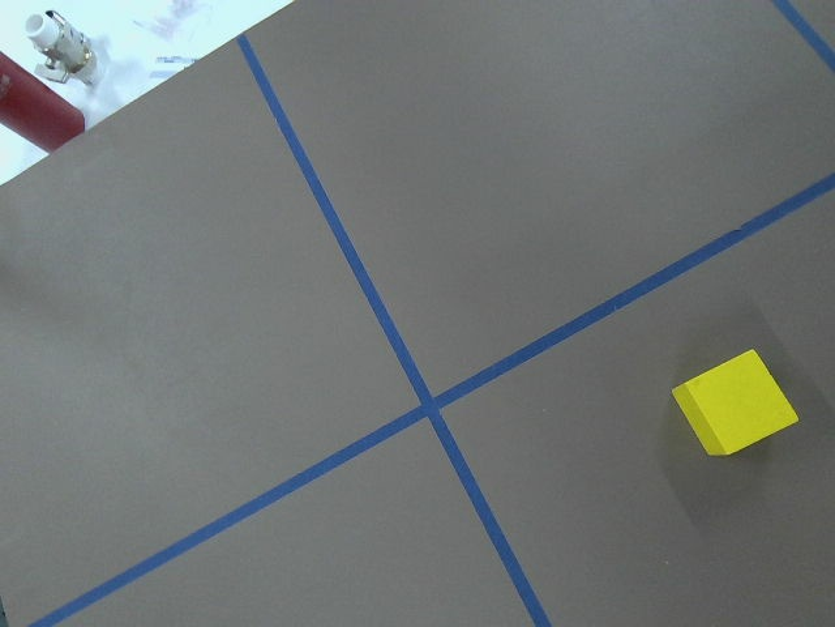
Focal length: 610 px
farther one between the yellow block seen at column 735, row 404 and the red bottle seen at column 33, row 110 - the red bottle
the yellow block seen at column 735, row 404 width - 0.060 metres
